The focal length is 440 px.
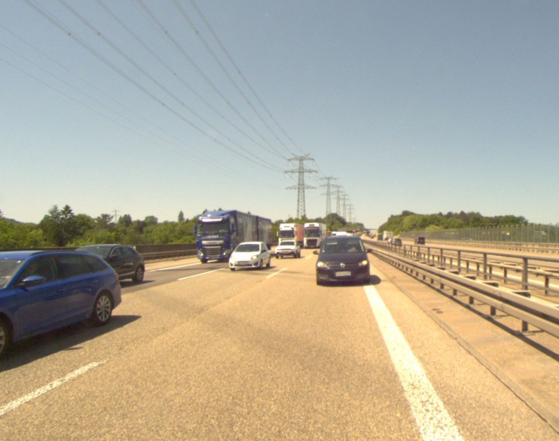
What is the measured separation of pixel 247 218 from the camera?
37766mm

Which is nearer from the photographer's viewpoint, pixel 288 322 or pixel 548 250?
pixel 288 322

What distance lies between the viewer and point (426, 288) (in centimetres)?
1224

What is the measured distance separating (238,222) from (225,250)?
3.22m

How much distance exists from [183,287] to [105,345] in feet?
28.0

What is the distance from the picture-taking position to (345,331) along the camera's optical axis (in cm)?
755

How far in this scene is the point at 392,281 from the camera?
14.8 m

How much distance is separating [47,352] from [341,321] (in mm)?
4960

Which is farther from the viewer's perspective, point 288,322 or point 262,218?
point 262,218

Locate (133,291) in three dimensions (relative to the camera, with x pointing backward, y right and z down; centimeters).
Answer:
(-1558, -472, 243)

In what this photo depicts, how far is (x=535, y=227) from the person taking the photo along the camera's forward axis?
51.2m

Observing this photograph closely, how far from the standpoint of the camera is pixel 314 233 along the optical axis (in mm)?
66182

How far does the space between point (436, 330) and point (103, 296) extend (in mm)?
6181

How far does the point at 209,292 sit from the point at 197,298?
1396mm

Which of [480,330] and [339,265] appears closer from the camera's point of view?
[480,330]

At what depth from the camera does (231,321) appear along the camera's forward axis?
9.33 meters

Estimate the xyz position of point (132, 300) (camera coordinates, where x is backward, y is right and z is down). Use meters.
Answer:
(-13.38, -4.08, 2.34)

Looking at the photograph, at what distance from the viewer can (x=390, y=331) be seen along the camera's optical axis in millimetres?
7403

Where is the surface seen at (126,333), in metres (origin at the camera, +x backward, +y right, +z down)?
(-8.55, -2.74, 2.11)

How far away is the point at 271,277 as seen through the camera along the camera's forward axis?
1908 cm

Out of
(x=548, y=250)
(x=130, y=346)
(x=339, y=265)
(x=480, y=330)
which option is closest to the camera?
(x=480, y=330)

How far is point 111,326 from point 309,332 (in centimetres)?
431

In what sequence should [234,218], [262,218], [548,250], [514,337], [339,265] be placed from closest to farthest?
1. [514,337]
2. [339,265]
3. [234,218]
4. [262,218]
5. [548,250]
